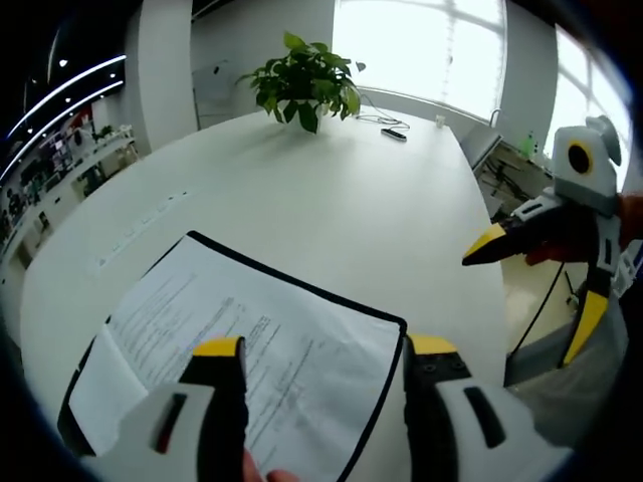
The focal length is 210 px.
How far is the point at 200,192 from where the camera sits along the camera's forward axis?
14.47 inches

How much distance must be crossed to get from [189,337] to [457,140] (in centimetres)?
239.7

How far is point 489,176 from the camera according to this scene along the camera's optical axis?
5.131 feet

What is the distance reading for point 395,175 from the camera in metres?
0.45

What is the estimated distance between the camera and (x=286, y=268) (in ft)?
0.80

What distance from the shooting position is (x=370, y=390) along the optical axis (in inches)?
5.37

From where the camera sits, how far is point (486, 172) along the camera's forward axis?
5.209 feet

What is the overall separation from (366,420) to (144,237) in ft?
1.32

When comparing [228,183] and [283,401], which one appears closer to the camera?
[283,401]

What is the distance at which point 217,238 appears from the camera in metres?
0.27

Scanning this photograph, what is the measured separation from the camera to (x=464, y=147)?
2.546 ft

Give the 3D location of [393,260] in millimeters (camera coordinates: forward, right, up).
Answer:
(260, 89, -25)

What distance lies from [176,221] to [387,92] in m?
2.19

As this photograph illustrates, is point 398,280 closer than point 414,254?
Yes

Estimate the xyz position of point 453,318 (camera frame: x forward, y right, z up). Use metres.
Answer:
(0.197, 0.148, -0.089)

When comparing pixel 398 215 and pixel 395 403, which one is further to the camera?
pixel 398 215

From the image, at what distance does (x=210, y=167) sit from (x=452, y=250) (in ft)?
1.81

